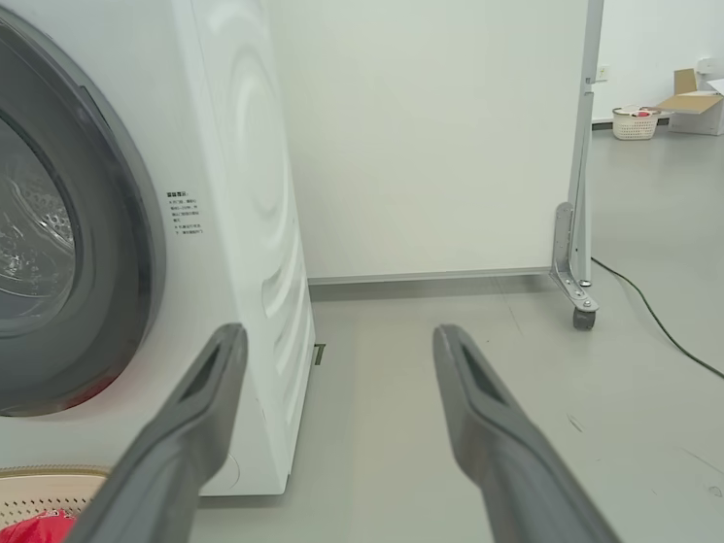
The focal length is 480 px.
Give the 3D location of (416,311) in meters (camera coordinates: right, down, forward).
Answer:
(0.123, 0.095, 1.118)

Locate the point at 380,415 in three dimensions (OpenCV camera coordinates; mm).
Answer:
(30, 244, 800)

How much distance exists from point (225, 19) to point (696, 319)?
3.393 feet

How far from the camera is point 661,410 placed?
776 millimetres

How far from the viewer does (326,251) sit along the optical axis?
112.6 cm

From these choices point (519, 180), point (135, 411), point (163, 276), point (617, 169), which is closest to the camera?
point (163, 276)

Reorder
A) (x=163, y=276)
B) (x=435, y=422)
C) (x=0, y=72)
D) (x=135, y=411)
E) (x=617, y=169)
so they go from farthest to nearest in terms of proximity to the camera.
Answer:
1. (x=617, y=169)
2. (x=435, y=422)
3. (x=135, y=411)
4. (x=163, y=276)
5. (x=0, y=72)

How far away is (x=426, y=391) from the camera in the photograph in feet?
2.78

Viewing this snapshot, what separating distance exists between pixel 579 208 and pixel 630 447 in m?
0.52

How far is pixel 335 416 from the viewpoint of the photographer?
0.80m

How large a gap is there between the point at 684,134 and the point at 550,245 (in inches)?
81.95

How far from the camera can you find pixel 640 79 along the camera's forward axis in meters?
2.70

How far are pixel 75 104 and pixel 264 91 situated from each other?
13.01 inches

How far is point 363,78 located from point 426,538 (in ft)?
2.63

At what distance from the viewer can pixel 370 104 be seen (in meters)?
0.97

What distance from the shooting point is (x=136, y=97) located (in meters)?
0.41

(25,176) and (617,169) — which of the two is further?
(617,169)

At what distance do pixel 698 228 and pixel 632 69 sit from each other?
1.63 m

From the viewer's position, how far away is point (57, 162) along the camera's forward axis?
0.41m

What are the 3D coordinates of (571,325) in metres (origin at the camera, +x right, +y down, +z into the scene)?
(0.433, 0.115, 1.025)

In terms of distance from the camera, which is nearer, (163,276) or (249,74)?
(163,276)

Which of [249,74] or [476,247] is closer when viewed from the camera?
[249,74]

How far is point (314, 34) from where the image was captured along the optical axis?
0.92m
